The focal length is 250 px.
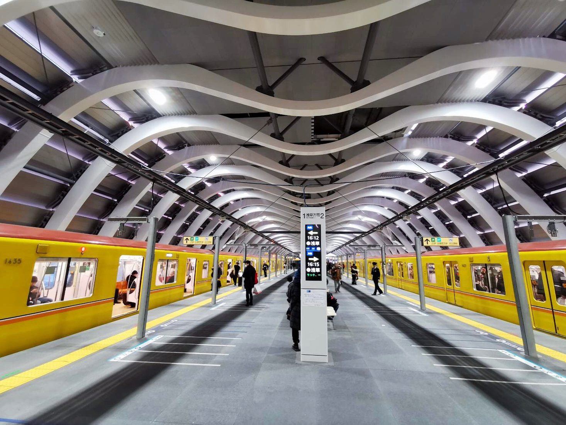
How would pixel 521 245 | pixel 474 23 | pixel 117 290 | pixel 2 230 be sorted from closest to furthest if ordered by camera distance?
1. pixel 2 230
2. pixel 474 23
3. pixel 521 245
4. pixel 117 290

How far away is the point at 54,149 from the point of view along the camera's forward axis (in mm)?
10898

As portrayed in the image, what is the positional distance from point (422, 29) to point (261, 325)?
32.0 feet

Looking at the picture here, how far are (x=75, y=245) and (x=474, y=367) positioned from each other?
32.3 ft

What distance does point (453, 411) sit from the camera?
3432mm

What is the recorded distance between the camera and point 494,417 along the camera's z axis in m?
3.34

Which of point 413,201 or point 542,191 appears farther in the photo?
point 413,201

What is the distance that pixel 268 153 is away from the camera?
1514cm

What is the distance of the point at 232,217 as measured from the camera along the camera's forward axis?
1507cm

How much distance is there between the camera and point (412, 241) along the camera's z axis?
31.0m

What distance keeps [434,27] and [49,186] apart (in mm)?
16757

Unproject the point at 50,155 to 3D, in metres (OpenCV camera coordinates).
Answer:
(-10.43, -2.55, 11.00)

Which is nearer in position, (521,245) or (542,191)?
(521,245)

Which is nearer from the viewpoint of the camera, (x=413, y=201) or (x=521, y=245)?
(x=521, y=245)

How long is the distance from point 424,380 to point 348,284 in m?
19.7

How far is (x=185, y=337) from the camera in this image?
21.6 feet

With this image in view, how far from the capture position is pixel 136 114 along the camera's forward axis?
1114cm

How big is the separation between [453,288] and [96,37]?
686 inches

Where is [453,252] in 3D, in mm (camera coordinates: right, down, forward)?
(8646, 2003, 12414)

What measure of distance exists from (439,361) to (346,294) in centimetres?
1089

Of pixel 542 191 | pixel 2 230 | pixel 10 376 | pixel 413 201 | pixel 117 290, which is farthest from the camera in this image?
pixel 413 201

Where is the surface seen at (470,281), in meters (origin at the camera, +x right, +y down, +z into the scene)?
(8.38, 3.09, 10.95)

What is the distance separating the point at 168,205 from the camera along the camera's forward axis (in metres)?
17.5
